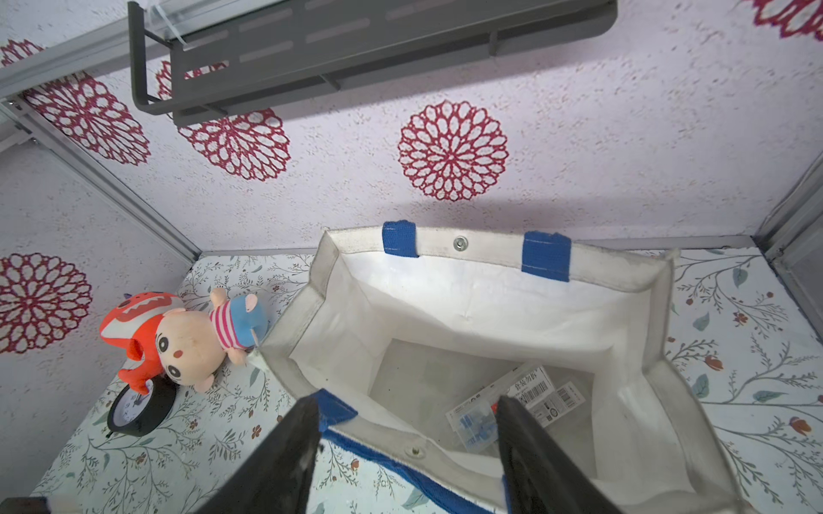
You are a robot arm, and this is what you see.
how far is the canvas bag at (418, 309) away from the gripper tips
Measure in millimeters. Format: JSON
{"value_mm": 247}

